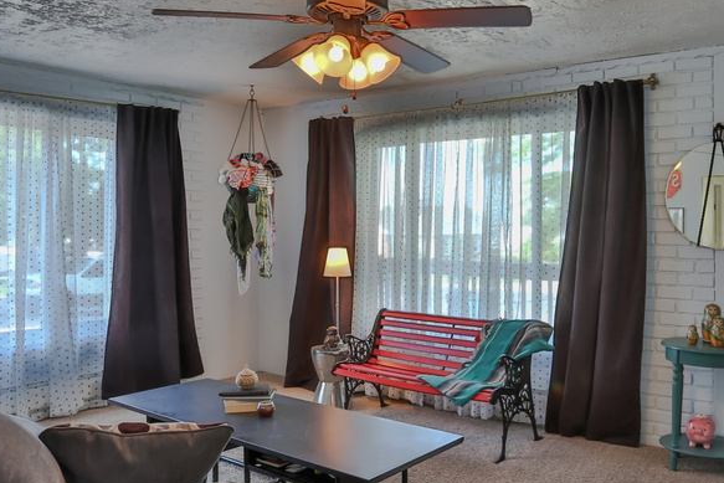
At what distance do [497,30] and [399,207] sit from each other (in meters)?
1.96

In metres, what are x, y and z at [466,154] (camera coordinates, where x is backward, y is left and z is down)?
(-4.92, -0.76, -0.63)

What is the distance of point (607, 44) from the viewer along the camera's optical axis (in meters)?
3.88

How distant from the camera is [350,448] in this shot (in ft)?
9.33

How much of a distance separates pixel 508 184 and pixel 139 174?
2.72 meters

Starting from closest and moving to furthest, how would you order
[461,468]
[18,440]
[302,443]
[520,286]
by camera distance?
[18,440] → [302,443] → [461,468] → [520,286]

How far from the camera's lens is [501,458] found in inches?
152

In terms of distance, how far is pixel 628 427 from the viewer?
4.05m

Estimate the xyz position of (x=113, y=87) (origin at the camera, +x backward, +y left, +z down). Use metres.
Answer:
(-5.40, 1.82, -1.15)

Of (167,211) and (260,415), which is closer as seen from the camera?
(260,415)

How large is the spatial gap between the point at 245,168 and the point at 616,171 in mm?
2690

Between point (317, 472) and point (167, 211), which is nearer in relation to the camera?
point (317, 472)

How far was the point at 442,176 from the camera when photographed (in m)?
5.06

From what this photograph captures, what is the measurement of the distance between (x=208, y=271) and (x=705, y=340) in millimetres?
3931

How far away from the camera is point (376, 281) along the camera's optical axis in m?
5.53

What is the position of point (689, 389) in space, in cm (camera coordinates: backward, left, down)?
(-390, -192, 87)

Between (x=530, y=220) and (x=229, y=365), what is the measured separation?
301 centimetres

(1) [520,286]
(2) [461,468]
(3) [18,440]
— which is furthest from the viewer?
(1) [520,286]

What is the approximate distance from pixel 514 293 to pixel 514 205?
60 centimetres

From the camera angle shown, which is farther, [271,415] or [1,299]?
[1,299]

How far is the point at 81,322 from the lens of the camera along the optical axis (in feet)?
17.1

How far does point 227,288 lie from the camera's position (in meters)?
6.16

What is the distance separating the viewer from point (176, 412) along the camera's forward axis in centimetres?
345
